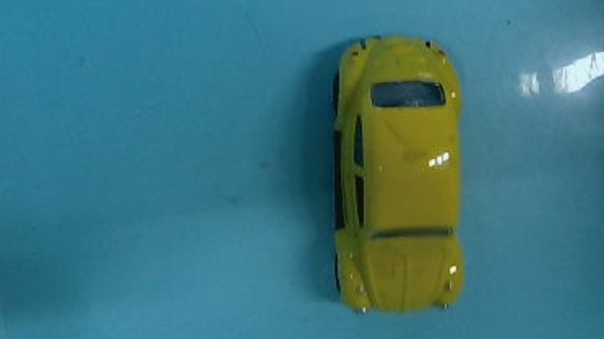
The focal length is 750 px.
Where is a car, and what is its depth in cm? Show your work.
Location: (398, 91)
Edge pixels: (395, 36), (400, 312)
Size in the image = √((400 - 395)² + (312 - 36)²) = 276 px
True size ≈ 10.2 cm
Depth = focal length · true size / size in the image = 750 · 10.2 / 276 = 27.7 cm
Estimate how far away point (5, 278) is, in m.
0.284
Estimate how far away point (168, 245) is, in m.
0.290
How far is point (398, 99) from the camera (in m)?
0.266
